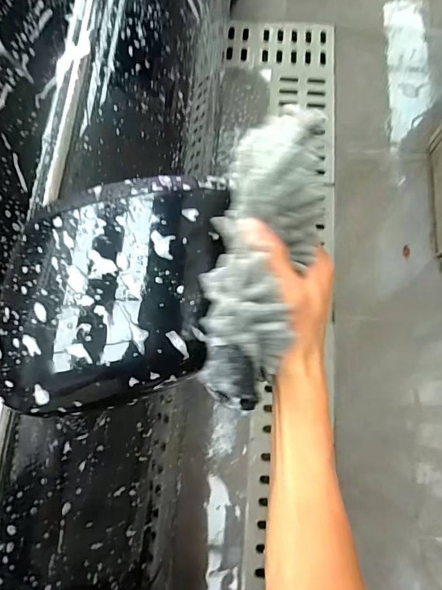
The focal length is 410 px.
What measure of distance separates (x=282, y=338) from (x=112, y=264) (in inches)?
4.84

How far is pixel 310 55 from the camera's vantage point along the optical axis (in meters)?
1.613

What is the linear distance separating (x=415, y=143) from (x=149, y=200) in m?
1.510

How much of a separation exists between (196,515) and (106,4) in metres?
1.264

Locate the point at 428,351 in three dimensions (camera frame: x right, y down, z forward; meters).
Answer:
(0.758, 0.204, 1.494)

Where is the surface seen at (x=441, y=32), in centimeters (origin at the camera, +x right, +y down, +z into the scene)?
(86.3, -102.7, 152.8)

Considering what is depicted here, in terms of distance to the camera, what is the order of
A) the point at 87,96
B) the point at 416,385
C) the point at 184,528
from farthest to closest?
the point at 416,385, the point at 184,528, the point at 87,96

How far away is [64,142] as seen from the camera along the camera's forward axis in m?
0.451

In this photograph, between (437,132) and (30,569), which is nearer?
(30,569)

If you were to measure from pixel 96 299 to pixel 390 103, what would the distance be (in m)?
1.644

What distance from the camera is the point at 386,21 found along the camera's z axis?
1602 millimetres

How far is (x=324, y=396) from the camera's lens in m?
0.309

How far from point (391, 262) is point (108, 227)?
1.505 metres

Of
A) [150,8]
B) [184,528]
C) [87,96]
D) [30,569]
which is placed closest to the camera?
[30,569]

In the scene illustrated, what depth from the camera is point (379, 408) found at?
1678mm

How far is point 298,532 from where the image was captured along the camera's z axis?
12.07 inches

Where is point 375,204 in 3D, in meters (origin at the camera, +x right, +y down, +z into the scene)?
(0.635, -0.370, 1.650)

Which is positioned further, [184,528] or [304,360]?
[184,528]

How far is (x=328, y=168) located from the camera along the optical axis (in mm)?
1477

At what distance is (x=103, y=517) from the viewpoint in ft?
1.508

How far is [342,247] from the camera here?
1.731 metres

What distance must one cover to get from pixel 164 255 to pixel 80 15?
0.385 m

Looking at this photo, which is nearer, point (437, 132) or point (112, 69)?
point (112, 69)
